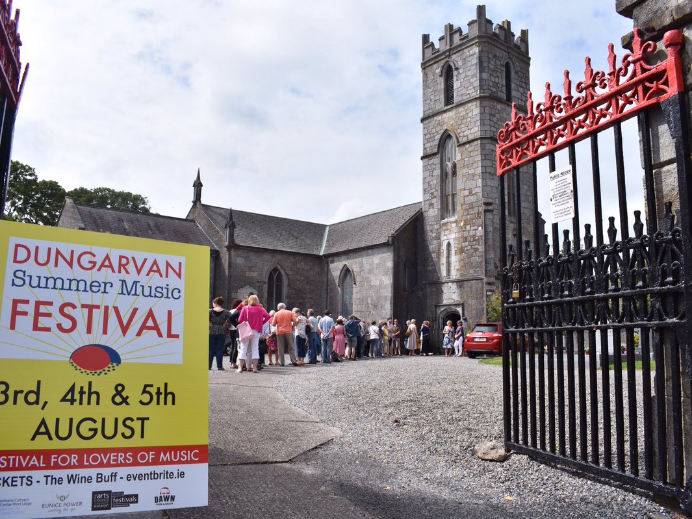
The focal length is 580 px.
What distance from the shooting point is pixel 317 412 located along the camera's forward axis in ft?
24.8

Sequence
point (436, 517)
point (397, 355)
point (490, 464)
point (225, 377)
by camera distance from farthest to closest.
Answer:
point (397, 355) → point (225, 377) → point (490, 464) → point (436, 517)

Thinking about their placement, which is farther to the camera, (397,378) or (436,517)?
(397,378)

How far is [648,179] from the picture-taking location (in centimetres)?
403

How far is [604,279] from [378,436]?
3.04 metres

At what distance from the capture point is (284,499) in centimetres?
405

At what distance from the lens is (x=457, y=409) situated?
7.23 metres

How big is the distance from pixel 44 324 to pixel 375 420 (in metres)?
4.76

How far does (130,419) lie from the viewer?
9.60 feet

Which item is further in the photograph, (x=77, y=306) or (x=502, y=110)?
(x=502, y=110)

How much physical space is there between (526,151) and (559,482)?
287 centimetres

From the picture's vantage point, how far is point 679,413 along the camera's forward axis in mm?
3650

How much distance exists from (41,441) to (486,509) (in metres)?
2.92

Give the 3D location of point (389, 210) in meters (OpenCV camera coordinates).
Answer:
(2.60, -2.90, 34.71)

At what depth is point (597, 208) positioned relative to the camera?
4.37 m

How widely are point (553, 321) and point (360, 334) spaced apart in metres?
16.0

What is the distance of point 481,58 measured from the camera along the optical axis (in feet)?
96.6

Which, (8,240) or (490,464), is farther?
(490,464)

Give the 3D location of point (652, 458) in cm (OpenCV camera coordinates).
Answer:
(205, 133, 387)

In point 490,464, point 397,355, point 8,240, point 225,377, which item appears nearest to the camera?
point 8,240

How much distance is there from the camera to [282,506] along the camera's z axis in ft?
12.8

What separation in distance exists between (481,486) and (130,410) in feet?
9.73

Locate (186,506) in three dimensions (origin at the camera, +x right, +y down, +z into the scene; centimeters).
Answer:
(-79, 122, 289)
